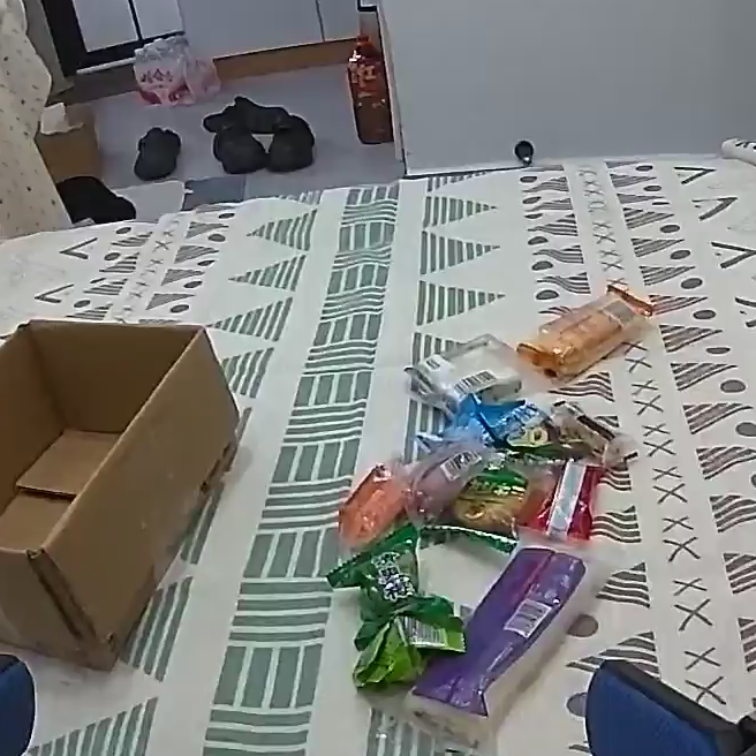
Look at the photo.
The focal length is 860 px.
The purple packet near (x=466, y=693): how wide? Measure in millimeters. 40 millimeters.
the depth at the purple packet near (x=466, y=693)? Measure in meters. 0.374 meters.
